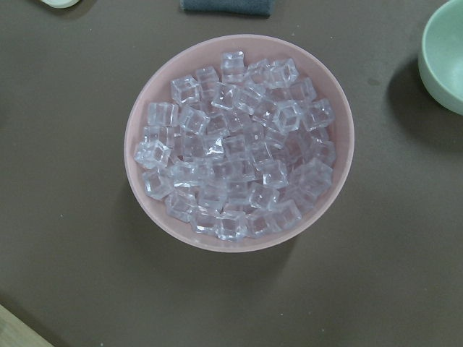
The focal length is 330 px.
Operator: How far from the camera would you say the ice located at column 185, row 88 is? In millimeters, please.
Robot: It's roughly 332mm from the lens.
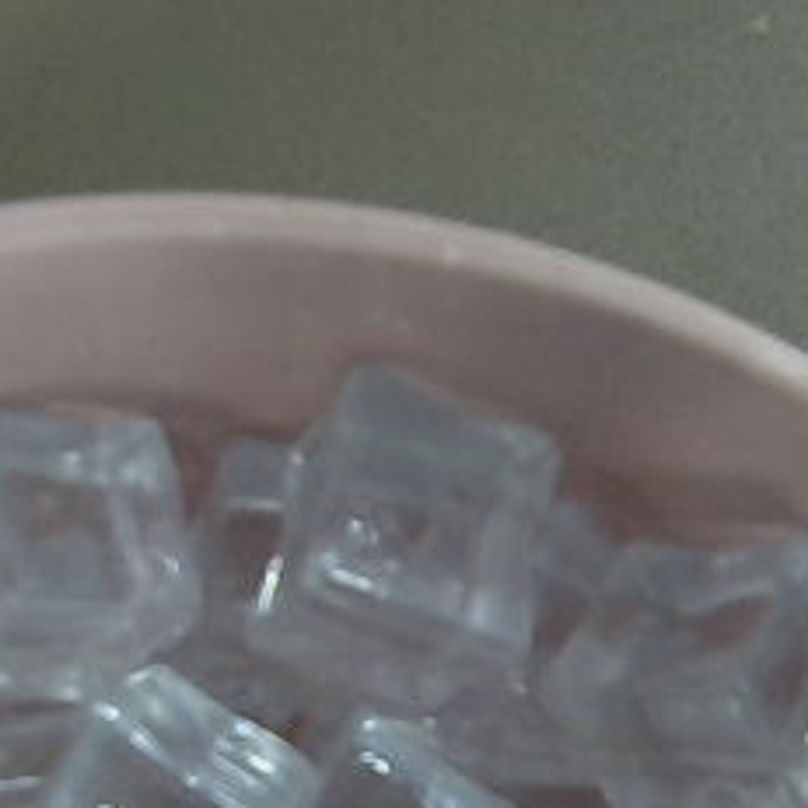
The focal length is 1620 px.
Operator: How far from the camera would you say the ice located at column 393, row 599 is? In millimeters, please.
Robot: It's roughly 150mm from the lens.
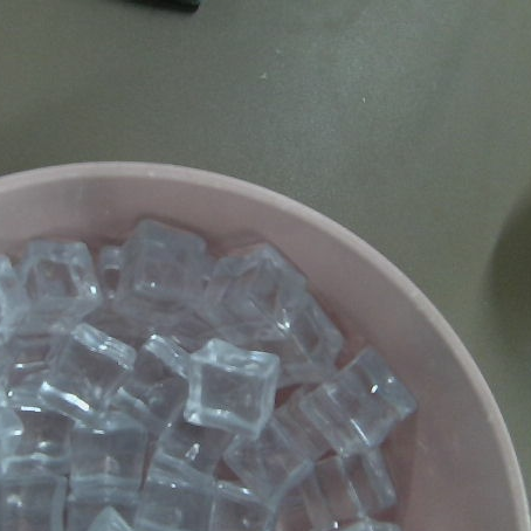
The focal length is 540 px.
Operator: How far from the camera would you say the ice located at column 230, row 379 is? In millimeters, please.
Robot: It's roughly 161mm from the lens.
